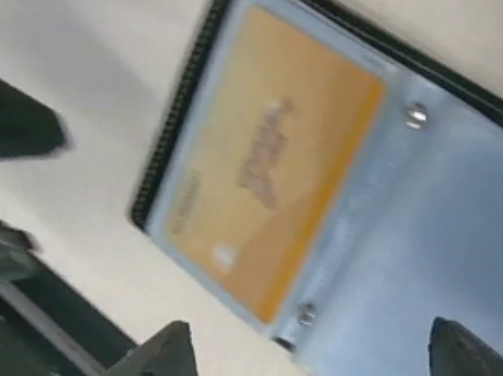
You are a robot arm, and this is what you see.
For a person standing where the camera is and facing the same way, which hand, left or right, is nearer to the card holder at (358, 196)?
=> right
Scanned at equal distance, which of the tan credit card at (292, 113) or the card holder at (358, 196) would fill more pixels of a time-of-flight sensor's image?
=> the card holder
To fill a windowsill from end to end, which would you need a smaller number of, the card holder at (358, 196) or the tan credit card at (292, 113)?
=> the card holder
